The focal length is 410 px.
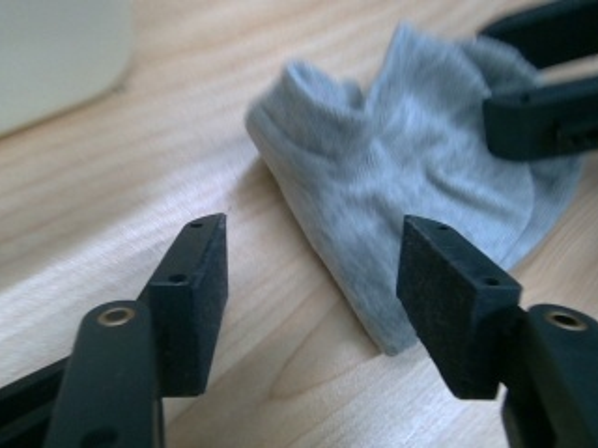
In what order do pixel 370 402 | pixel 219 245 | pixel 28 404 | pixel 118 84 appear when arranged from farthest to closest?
pixel 118 84 → pixel 370 402 → pixel 219 245 → pixel 28 404

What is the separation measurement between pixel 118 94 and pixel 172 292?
0.310ft

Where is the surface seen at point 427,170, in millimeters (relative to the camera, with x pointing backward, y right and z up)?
(-114, 35, 15)

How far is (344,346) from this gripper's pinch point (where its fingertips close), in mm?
29

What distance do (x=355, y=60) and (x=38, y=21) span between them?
115mm

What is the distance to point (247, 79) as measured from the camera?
0.489 feet

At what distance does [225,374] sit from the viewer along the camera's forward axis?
105 mm

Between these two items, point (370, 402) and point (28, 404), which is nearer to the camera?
point (28, 404)

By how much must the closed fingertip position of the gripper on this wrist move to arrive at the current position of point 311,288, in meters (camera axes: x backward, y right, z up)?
(-0.008, 0.001, -0.012)

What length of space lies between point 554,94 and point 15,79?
0.447 feet

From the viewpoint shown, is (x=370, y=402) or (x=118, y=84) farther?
(x=118, y=84)

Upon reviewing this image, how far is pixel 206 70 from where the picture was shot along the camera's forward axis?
14.6cm

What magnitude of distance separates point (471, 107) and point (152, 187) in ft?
0.319

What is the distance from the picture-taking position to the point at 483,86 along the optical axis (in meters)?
0.118

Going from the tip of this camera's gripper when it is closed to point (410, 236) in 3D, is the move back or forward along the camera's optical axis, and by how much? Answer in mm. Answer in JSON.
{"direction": "back", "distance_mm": 26}

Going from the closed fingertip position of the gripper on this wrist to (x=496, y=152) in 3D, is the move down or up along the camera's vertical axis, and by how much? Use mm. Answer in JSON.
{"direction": "up", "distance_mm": 28}

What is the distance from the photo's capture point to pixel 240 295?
115 millimetres

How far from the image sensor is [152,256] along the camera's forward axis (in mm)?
113

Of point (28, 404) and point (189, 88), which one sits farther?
point (189, 88)

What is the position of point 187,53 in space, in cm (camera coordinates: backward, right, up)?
(-14.7, -4.1, 6.3)

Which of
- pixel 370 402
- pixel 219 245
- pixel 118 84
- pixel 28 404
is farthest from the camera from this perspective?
pixel 118 84

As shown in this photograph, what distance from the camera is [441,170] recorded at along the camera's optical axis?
0.115 m

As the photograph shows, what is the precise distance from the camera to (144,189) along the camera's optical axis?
121mm

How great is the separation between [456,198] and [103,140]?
108 millimetres

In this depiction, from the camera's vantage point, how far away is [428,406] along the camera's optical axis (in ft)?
0.379

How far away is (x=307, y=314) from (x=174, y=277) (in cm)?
5.7

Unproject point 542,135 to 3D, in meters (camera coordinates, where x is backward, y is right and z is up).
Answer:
(-0.110, 0.064, 0.023)
